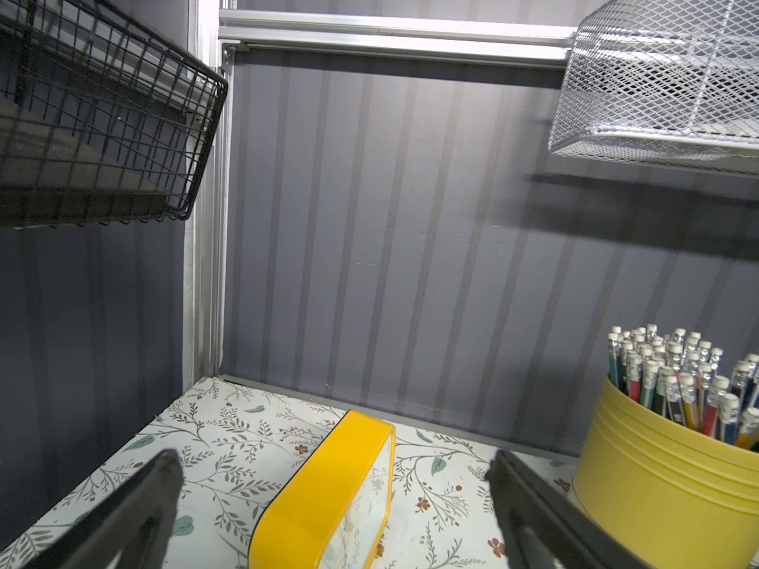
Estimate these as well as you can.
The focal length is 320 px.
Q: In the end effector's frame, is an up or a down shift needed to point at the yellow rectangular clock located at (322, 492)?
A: Down.
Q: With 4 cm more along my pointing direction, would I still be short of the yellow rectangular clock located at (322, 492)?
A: Yes.
